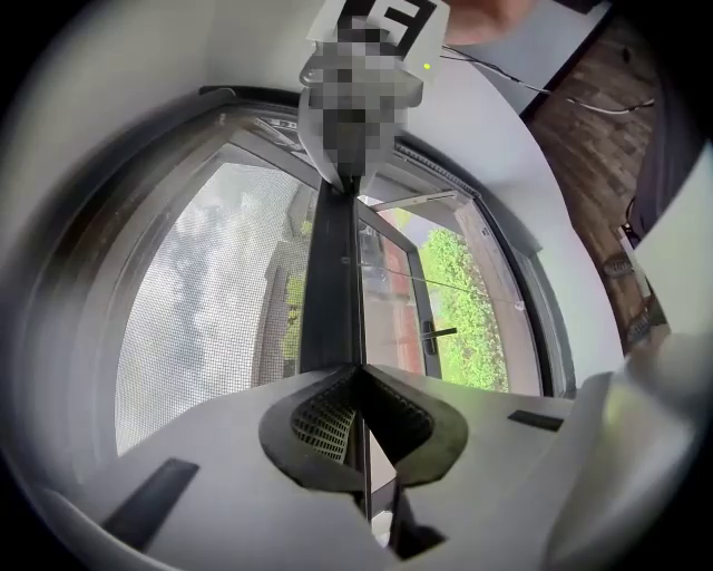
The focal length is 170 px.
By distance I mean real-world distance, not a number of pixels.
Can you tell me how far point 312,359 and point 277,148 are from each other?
458 mm

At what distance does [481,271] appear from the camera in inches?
17.87

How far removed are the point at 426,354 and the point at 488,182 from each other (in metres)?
0.623

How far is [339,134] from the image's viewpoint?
4.61 inches

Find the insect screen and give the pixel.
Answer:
(212,300)

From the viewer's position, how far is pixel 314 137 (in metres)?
0.128

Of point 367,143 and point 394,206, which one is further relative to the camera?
point 394,206

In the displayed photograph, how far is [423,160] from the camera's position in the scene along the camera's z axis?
0.357 metres

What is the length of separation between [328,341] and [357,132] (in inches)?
6.93

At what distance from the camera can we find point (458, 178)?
397 mm

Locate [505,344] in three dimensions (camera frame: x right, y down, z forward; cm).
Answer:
(40.3, 16.1, 34.9)

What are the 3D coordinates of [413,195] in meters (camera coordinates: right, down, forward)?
(0.190, -0.287, 0.492)

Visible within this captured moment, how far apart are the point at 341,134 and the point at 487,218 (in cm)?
52.8

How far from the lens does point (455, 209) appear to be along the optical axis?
530 mm

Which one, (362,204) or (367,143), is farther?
(362,204)

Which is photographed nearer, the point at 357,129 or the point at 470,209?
the point at 357,129

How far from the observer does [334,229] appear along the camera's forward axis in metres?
0.142

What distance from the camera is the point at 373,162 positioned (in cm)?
13.7
